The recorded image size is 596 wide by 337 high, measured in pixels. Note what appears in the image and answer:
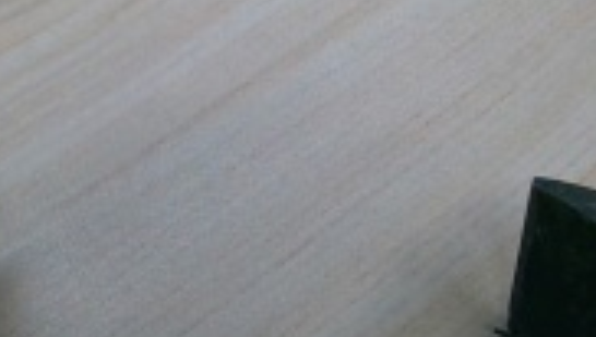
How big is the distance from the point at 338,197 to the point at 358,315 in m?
0.020

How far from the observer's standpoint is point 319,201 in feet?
0.396

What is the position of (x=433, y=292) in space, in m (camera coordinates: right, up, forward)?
(0.021, -0.019, 0.116)

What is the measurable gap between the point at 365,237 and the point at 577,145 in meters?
0.043

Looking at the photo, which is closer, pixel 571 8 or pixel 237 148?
pixel 237 148

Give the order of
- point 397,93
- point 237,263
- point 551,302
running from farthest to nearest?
point 397,93
point 237,263
point 551,302

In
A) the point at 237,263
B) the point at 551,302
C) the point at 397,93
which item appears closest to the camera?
the point at 551,302

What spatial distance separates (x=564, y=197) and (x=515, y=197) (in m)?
0.038

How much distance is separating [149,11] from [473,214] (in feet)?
0.228

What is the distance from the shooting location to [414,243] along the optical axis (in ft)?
0.393

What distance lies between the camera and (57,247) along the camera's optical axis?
0.110 metres

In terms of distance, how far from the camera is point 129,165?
0.119 m

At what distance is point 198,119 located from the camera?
0.410ft

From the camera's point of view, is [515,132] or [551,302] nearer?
[551,302]

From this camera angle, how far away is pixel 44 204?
11.3 centimetres

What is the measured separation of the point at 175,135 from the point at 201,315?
3.3cm

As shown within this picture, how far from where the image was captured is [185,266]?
112mm

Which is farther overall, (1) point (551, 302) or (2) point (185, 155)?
(2) point (185, 155)

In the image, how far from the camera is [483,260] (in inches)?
4.73

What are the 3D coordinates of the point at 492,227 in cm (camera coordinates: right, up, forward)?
(3.1, -1.0, 12.3)

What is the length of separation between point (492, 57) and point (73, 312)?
89 mm

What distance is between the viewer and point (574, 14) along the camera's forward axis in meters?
0.148

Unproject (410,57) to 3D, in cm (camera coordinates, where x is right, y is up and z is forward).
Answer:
(2.0, 2.1, 13.8)
